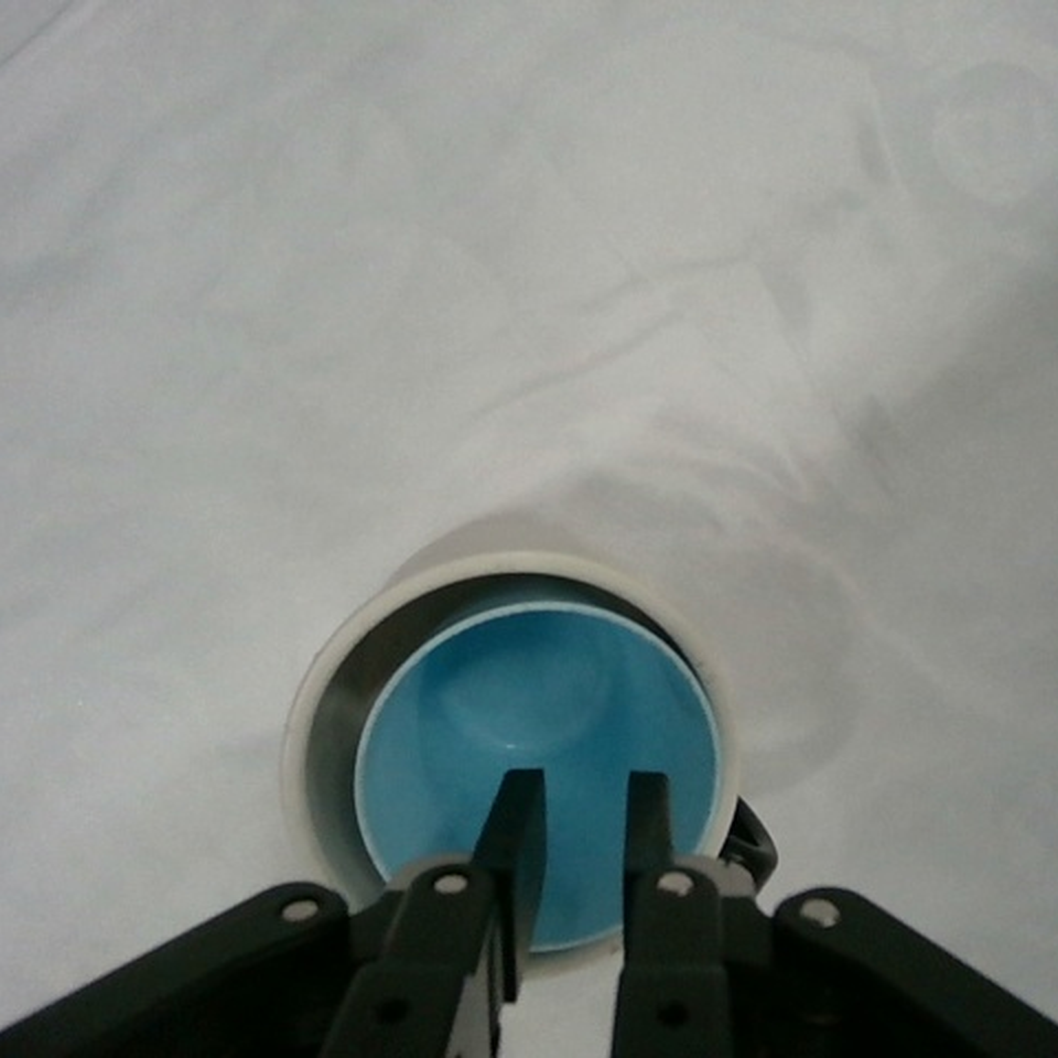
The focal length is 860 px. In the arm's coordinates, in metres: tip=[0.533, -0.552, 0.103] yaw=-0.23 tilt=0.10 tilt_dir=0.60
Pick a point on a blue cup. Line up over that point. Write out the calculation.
Blue cup: at (545, 682)
Spot straight below the gripper: (582, 771)
Error right in the picture ≈ -0.010 m
Error up in the picture ≈ 0.021 m
Picture right, in the arm's axes = (cos(yaw), sin(yaw)) = (cos(-0.23), sin(-0.23)) = (0.974, -0.228)
Picture up, in the arm's axes = (-sin(yaw), cos(yaw)) = (0.228, 0.974)
Move = error right · picture right + error up · picture up = -0.010 · (0.974, -0.228) + 0.021 · (0.228, 0.974) = (-0.005, 0.023) m
New position = tip + move = (0.533, -0.552) + (-0.005, 0.023) = (0.528, -0.529) m
Length of the move = √((-0.005)² + 0.023²) = 0.024 m
Lined up before moving (within 0.02 m)? 0.024 ≥ 0.02, so no
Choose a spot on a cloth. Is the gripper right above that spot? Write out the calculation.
Cloth: at (902, 325)
Spot straight below the gripper: (582, 771)
Error right in the picture ≈ 0.099 m
Error up in the picture ≈ 0.124 m
Picture right, in the arm's axes = (cos(yaw), sin(yaw)) = (cos(-0.23), sin(-0.23)) = (0.974, -0.228)
Picture up, in the arm's axes = (-sin(yaw), cos(yaw)) = (0.228, 0.974)
Move = error right · picture right + error up · picture up = 0.099 · (0.974, -0.228) + 0.124 · (0.228, 0.974) = (0.125, 0.098) m
New position = tip + move = (0.533, -0.552) + (0.125, 0.098) = (0.658, -0.454) m
Length of the move = √(0.125² + 0.098²) = 0.159 m
Lined up (within 0.02 m)? 0.159 ≥ 0.02, so no
